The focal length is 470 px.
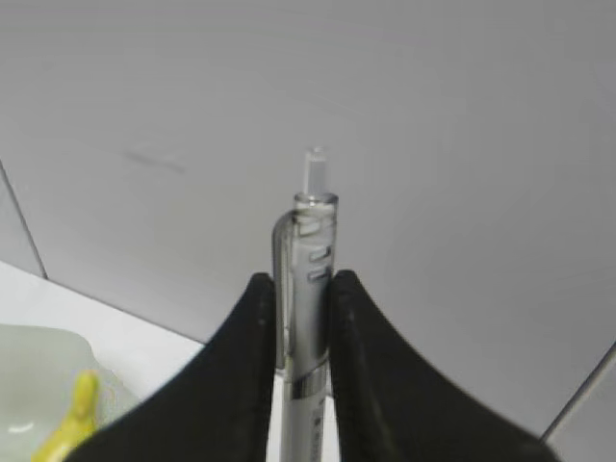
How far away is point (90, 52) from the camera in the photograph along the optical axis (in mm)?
251

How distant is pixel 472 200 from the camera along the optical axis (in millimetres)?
211

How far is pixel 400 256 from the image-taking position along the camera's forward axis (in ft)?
0.799

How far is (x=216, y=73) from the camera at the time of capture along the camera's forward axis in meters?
0.227

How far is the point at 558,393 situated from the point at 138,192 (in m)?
0.268

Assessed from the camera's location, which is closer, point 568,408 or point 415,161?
point 415,161

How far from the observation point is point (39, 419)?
291 mm

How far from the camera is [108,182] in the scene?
0.305 meters

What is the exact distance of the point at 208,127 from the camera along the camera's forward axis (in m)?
0.247

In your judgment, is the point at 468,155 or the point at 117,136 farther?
the point at 117,136

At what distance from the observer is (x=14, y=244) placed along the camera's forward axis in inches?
15.44

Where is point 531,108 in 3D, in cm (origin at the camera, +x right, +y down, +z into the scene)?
(8.4, -4.0, 18.1)

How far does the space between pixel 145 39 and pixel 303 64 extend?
8.4 centimetres

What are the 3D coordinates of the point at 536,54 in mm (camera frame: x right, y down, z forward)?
(81, -57, 171)

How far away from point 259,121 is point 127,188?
0.117 metres

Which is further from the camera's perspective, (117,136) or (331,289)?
(117,136)

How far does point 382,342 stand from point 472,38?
0.441ft
